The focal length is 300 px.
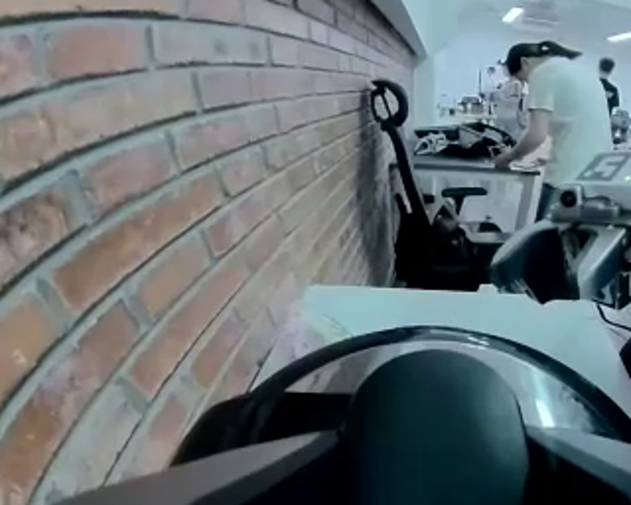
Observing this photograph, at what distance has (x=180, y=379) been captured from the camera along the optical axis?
0.341m

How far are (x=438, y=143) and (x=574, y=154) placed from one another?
2.489 ft

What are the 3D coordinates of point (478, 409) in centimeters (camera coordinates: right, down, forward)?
(5.1, 5.3, 7.9)

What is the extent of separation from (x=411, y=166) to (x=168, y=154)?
0.768m

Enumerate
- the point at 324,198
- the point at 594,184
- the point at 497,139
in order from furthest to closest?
the point at 497,139, the point at 324,198, the point at 594,184

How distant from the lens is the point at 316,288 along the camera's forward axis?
2.127 feet

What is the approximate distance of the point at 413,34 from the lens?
1.352 metres

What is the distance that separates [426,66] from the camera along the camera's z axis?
7.220 ft

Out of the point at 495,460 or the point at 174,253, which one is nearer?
the point at 495,460

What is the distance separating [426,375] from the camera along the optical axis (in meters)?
0.093

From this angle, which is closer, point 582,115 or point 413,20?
point 582,115

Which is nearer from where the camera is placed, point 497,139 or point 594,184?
point 594,184

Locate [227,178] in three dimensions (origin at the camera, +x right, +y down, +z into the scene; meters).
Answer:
(-0.123, -0.101, 0.432)

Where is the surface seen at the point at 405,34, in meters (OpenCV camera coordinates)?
(0.376, -1.156, 1.356)

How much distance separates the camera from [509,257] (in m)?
0.238

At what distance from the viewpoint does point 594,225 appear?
19.4cm

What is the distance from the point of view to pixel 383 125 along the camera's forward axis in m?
0.982

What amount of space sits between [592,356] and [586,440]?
1.447ft

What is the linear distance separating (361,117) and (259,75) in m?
0.620

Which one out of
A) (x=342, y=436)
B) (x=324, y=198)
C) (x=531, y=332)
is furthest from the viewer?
(x=324, y=198)

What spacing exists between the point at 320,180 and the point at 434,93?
2.195 m

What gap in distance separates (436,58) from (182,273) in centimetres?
272.5

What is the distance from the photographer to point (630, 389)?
0.236 metres
